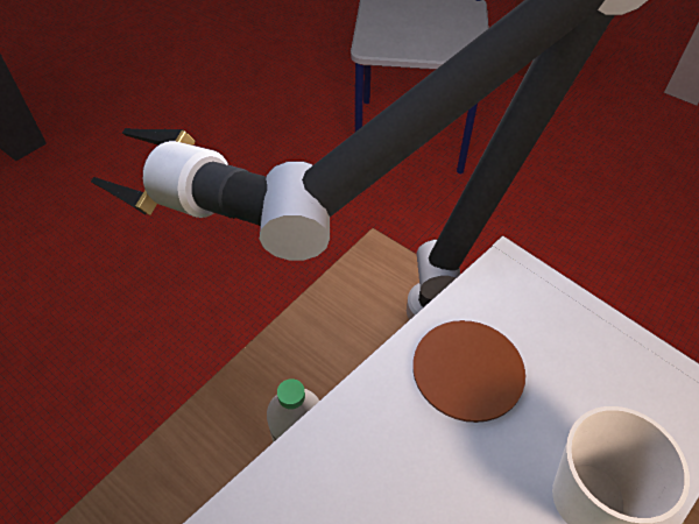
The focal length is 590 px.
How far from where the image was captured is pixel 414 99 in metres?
0.496

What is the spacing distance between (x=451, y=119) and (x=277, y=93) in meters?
2.106

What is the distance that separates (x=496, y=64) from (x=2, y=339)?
1742 mm

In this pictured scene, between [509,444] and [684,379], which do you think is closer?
[509,444]

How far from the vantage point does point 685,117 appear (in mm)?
2400

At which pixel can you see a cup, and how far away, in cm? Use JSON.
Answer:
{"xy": [619, 473], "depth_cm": 43.8}

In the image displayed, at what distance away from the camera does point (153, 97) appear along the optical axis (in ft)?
8.126

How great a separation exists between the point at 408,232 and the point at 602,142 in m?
0.911

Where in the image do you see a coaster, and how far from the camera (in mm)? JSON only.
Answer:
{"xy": [468, 370], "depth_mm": 503}

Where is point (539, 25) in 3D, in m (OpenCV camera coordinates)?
(0.157, -0.195, 0.490)

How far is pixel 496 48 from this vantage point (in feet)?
1.610

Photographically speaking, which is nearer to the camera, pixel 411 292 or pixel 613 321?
pixel 613 321

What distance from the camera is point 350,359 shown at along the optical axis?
87.4 centimetres

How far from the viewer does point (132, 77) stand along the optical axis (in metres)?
2.563

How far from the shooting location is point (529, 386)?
1.636 ft

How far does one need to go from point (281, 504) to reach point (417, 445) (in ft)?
0.372

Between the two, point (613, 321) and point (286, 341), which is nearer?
point (613, 321)

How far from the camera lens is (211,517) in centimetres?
43.3

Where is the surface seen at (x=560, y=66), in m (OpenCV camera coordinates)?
(0.200, -0.185, 0.562)
